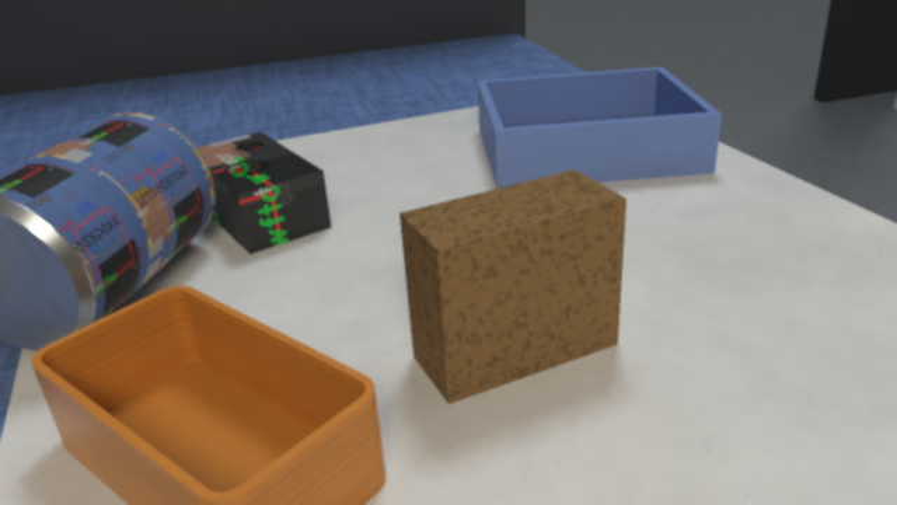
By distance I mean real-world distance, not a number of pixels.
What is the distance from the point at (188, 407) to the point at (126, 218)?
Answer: about 9.3 centimetres
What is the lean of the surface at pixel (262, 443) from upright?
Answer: about 90 degrees
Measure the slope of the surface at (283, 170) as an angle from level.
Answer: about 0 degrees
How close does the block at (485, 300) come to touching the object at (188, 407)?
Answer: about 3.7 centimetres
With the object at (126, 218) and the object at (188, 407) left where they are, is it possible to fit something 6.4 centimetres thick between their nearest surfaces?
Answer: no
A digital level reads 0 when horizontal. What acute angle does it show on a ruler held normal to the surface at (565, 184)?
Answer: about 90 degrees
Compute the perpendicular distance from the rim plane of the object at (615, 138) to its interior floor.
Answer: about 3.2 centimetres
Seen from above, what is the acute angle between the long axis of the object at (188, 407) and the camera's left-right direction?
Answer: about 39 degrees
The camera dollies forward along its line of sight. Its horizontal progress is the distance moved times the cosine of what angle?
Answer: about 28 degrees
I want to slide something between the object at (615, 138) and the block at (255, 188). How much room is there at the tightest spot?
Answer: about 10.2 centimetres
